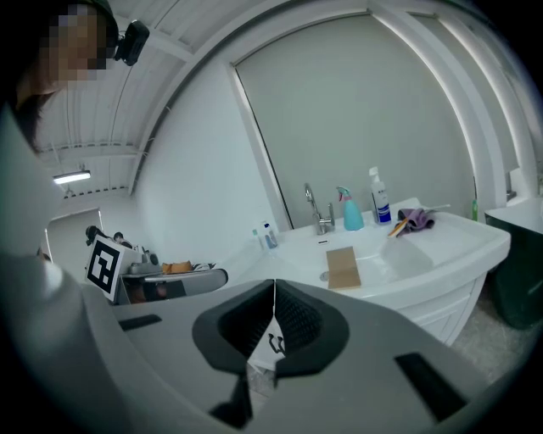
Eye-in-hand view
1. So how far is the spray bottle located at x=348, y=209 from point x=211, y=286? Report lengths in cm. A rough figure will do. Leave out the unit.
56
2. Is the camera closer to point x=210, y=228 than to the spray bottle located at x=348, y=209?
no
3. What is the depth value of point x=156, y=208? Report lengths in cm. A rough figure will do. Leave out the unit.
177
4. is point x=198, y=239 closer than 200 cm to the camera
yes
5. I need to know which of point x=272, y=101 and point x=211, y=286 is farther from the camera.
point x=272, y=101
